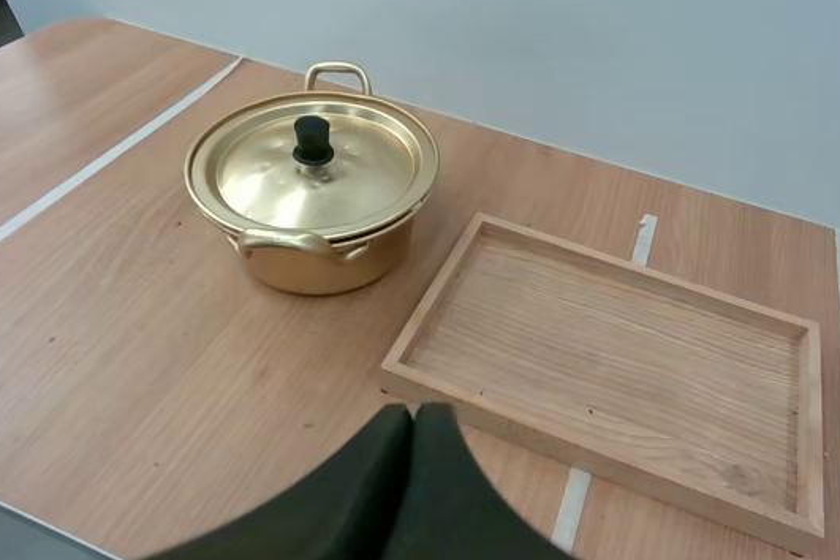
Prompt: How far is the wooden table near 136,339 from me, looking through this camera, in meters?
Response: 0.395 m

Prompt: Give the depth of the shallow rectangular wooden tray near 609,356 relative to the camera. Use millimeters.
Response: 410 mm

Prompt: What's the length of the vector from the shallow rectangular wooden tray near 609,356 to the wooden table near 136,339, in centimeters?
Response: 31.0 cm

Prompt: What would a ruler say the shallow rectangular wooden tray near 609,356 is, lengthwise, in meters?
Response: 0.259 m

